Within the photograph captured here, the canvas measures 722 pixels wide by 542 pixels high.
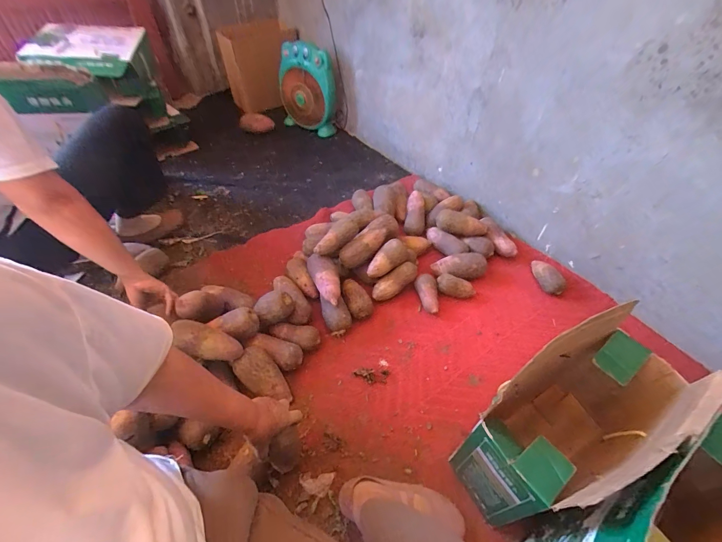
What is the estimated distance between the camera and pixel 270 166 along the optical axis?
1.320 meters

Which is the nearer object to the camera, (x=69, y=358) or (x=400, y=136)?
(x=69, y=358)

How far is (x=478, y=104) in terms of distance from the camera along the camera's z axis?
1.031 metres

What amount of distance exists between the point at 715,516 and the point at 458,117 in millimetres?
1103

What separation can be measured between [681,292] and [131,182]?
150.7 centimetres

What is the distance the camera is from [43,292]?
0.191m

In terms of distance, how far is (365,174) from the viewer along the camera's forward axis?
1.371m

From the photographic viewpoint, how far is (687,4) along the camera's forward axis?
2.009 feet

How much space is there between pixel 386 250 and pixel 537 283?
0.465 meters

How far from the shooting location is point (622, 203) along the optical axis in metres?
0.853

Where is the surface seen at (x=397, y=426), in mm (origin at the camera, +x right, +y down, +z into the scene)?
(83, 354, 772)

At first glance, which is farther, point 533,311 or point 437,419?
point 533,311

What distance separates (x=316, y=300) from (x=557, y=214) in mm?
749

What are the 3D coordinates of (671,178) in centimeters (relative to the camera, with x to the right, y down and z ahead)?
(69.3, -20.6, 75.7)

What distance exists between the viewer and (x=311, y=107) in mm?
1536

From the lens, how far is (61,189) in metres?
0.591

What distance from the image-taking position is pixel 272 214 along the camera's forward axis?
1229 mm

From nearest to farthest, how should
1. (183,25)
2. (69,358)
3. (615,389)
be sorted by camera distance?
(69,358)
(615,389)
(183,25)

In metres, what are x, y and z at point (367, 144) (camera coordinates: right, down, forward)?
(0.027, -0.541, 1.453)

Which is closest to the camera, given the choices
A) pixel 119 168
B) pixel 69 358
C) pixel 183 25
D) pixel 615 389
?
pixel 69 358

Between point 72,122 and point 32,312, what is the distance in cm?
95.3

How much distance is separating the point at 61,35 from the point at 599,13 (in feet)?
4.440

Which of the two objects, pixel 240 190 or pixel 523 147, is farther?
pixel 240 190
